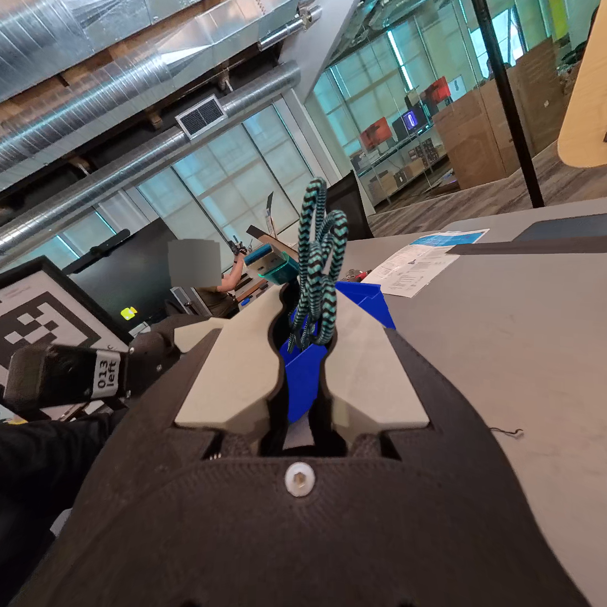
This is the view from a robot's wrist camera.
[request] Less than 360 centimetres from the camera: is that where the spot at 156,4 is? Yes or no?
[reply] yes
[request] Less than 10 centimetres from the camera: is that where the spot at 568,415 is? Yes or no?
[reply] no
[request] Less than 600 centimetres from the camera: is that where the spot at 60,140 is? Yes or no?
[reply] yes
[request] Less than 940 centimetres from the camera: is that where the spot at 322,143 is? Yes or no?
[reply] yes
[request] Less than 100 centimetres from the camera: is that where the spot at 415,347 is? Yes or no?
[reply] yes
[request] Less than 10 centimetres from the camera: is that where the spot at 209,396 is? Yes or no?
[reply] yes
